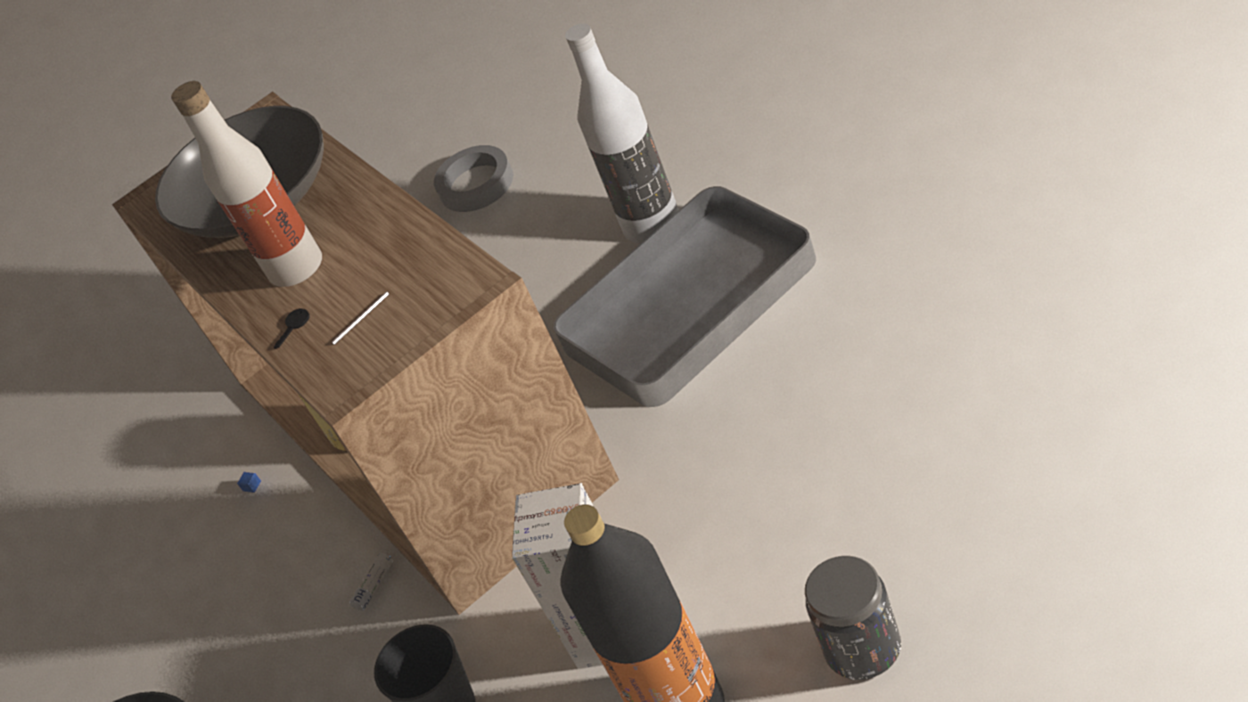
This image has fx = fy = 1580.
At what distance from the camera does the key at column 293, row 322 appear?
1.55 metres
How far apart are the spot at column 701, row 237 and the key at column 293, row 322 in real space, point to point?
0.58 metres
Range to the tray at column 685, row 294?
1.88 metres
At what distance from the camera does the spot at column 136, row 492 appear?
1.94 metres
So how far away from us is the cup at column 422, row 667 in this picture?
1.59 metres
Depth-wise, the spot at column 701, row 237 or the spot at column 454, row 419: which comes first?
The spot at column 454, row 419
Estimate how far the spot at column 307, row 265 lies from the tray at column 685, row 294 in the physical scene.
0.49 metres
For this image, determine the depth of the spot at column 854, row 235.
1.87 metres
